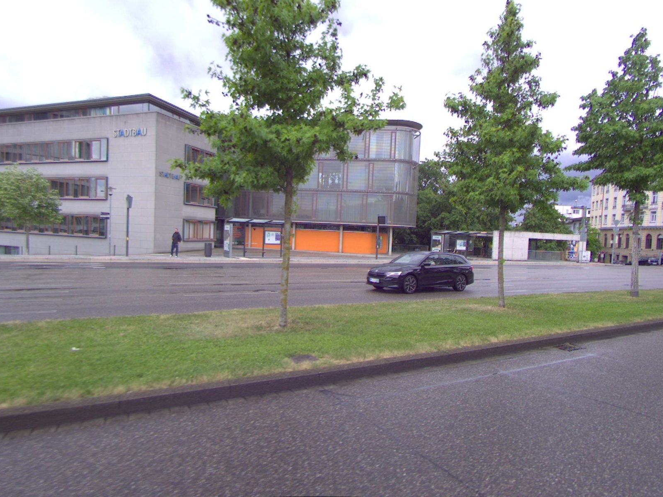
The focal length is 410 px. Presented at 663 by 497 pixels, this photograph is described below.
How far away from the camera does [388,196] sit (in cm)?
4353

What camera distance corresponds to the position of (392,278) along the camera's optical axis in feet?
47.3

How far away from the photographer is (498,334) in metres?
6.57

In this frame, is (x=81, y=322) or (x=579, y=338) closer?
(x=81, y=322)

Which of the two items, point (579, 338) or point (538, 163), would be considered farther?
point (538, 163)

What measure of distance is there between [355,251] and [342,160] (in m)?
37.4

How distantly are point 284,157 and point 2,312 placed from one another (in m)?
6.63

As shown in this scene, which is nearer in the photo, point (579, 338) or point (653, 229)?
point (579, 338)

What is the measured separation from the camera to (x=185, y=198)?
4119cm

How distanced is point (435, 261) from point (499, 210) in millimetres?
5271

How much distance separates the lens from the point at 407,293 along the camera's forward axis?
1366 centimetres

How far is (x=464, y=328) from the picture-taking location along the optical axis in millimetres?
6935

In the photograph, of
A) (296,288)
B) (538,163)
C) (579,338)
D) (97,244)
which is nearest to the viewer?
(579,338)

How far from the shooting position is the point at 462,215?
58326 mm

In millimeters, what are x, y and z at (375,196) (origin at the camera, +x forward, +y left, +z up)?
(43243, -4565, 5238)

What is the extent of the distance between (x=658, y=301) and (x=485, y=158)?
21.7 ft

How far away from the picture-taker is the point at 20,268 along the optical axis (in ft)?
56.4

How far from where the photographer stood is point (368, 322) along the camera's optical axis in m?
7.42

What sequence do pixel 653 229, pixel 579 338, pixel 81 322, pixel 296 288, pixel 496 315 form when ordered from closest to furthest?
pixel 81 322
pixel 579 338
pixel 496 315
pixel 296 288
pixel 653 229

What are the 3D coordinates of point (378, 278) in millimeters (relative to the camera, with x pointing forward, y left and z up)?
(15067, -1732, -1051)

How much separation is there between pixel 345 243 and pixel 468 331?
38821 mm

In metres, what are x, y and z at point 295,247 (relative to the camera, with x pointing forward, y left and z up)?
(44.87, 4.03, 0.07)

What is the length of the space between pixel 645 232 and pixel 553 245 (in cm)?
2976
